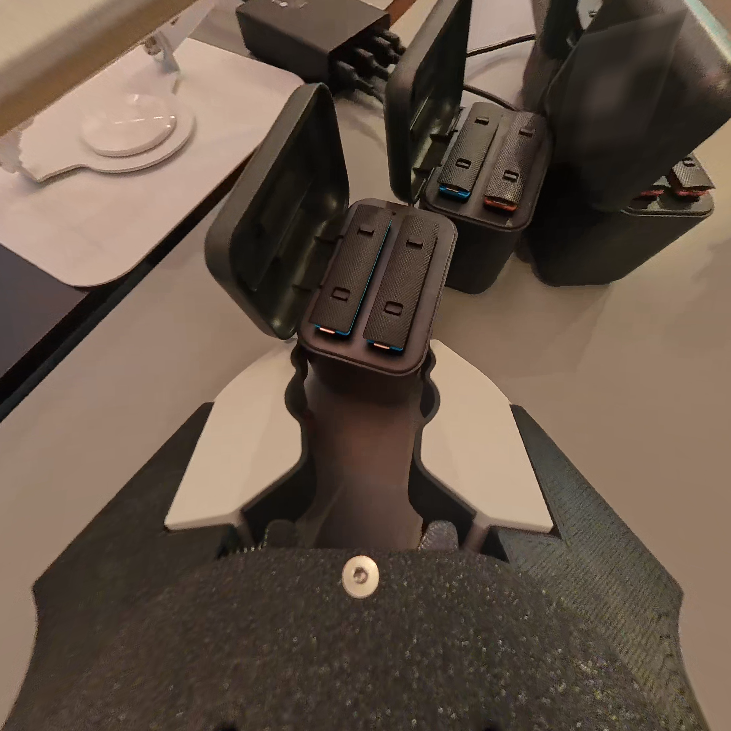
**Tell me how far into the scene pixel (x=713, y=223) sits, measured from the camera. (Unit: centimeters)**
That's 18.4 cm.

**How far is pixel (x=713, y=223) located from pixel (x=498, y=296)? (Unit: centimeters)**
My estimate is 14.2 cm.

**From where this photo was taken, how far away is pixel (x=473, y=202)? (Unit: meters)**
Somewhere near 0.127 m.

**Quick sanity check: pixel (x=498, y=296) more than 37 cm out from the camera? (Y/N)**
N

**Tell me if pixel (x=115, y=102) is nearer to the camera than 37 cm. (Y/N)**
Y

